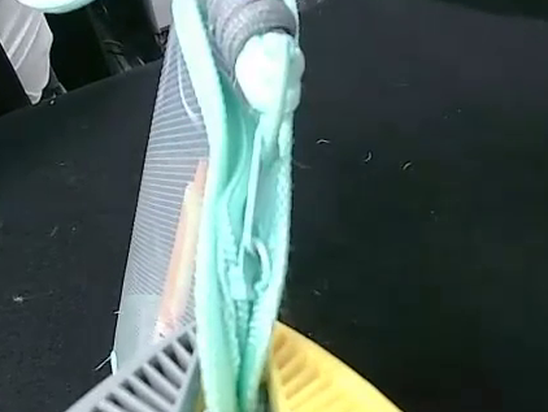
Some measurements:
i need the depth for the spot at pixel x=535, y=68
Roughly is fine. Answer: 41 cm
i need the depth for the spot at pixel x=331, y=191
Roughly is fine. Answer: 38 cm
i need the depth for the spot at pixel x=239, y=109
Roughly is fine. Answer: 13 cm
